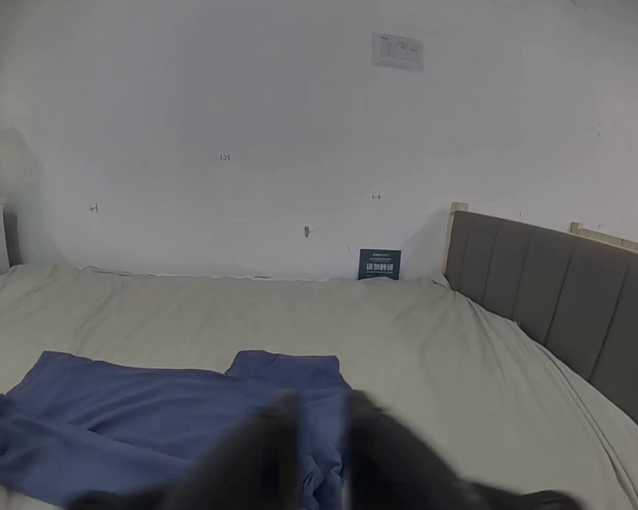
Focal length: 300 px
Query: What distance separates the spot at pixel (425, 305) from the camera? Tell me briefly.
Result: That's 88.5 centimetres.
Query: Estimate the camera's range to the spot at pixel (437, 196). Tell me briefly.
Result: I'd estimate 119.6 centimetres.
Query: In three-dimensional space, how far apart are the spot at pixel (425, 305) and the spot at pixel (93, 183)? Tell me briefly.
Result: 144.4 centimetres or so.
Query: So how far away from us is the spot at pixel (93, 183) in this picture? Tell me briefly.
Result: The camera is 107.9 centimetres from the spot at pixel (93, 183).
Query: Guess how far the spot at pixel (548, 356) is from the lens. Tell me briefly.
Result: 50.3 centimetres or so.
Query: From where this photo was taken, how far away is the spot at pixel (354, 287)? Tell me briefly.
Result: Looks like 106.2 centimetres.
